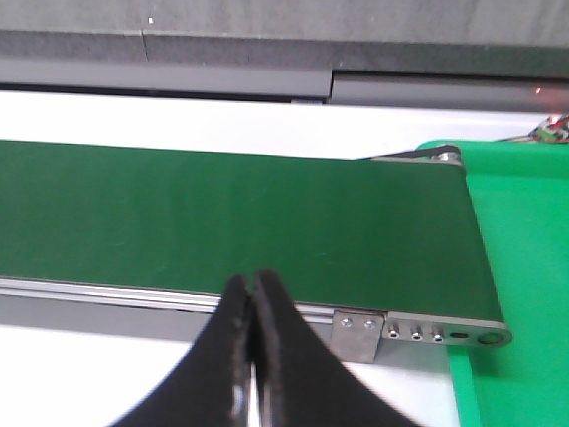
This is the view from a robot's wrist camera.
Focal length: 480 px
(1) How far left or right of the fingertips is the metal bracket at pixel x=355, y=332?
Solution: About 7.1 centimeters right.
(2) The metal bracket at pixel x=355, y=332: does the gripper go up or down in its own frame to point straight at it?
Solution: You'd move down.
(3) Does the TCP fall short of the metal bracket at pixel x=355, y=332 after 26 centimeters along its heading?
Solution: no
